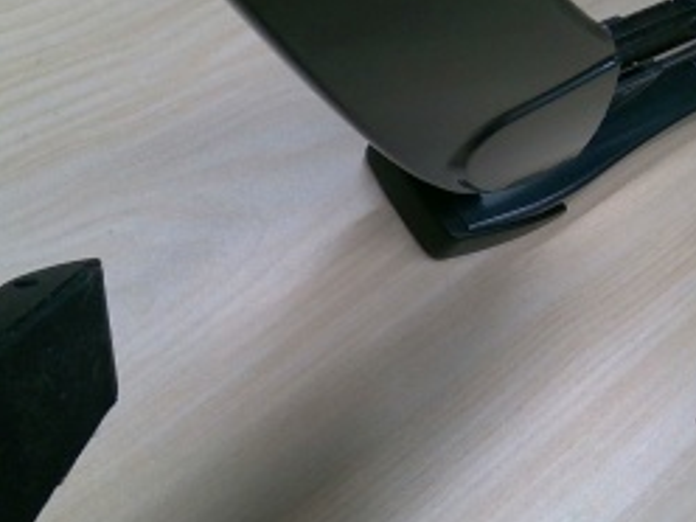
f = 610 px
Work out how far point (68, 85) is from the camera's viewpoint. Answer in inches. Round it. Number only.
8
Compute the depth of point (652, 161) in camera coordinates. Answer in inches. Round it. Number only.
9
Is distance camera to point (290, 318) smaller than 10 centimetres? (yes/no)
no
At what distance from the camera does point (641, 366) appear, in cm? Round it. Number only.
18
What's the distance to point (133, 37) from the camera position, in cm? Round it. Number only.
20
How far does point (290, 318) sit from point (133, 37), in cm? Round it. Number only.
11
